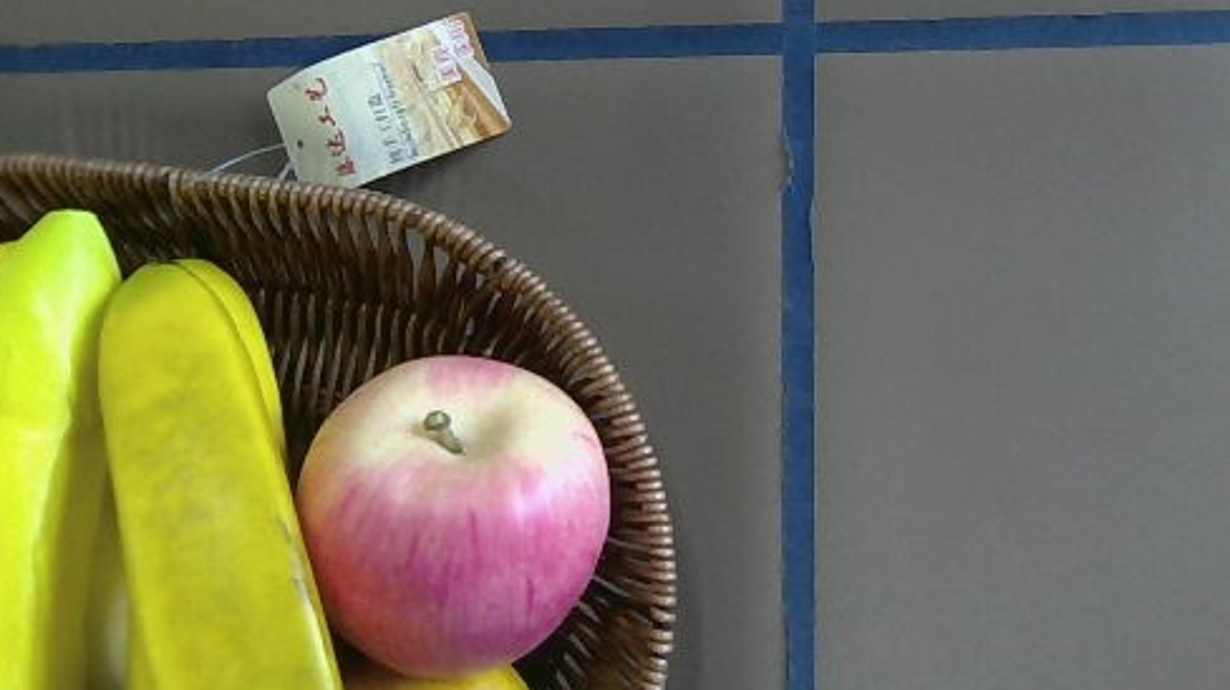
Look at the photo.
Tell me the width of the small paper tag @ <412, 96> in the real world. Tell me briefly.
Answer:
Something like 0.042 m.
Work out how long the small paper tag @ <412, 96> is. Tell me briefly.
Answer:
Somewhere around 0.070 m.
